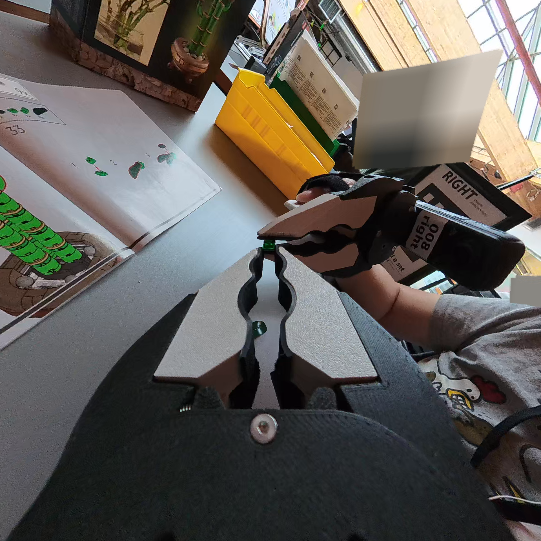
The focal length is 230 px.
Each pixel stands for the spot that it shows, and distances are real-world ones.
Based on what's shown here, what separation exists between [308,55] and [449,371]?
2.695ft

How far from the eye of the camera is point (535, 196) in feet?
15.85

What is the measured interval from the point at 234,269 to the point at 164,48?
0.38m

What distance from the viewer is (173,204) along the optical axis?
258 mm

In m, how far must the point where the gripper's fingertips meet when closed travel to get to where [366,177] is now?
0.10

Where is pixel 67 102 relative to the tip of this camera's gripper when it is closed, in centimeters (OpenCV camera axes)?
(-20.3, -15.4, 7.5)

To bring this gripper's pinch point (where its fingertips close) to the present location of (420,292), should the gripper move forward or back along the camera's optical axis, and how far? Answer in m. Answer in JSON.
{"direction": "forward", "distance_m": 0.256}

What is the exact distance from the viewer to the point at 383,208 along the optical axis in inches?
7.51

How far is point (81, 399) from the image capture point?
127 millimetres

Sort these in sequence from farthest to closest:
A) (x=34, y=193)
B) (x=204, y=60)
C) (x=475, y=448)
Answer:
(x=204, y=60) → (x=475, y=448) → (x=34, y=193)

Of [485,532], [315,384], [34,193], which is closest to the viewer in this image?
[485,532]

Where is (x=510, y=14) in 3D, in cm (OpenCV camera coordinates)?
(406.2, -434.4, 384.7)

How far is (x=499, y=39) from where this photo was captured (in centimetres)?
441.4

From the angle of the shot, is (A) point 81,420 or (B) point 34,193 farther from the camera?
(B) point 34,193

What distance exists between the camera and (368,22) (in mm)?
4843

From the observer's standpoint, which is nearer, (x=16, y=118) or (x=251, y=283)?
(x=251, y=283)

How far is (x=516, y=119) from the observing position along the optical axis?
4.89 m

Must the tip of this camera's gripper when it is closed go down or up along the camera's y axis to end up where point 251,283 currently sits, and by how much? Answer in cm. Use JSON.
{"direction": "down", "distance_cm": 2.0}

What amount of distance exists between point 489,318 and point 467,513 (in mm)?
409

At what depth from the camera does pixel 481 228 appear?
169 mm

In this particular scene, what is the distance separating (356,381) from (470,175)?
27.20 inches

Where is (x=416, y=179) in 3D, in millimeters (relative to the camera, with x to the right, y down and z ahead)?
(395, -247, 616)

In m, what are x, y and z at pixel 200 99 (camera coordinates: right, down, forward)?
(-0.125, -0.305, 0.404)

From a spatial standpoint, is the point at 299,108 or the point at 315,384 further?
the point at 299,108

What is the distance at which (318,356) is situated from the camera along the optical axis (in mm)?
70

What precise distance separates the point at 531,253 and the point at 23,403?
254.78 inches

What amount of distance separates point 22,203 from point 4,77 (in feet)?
0.45
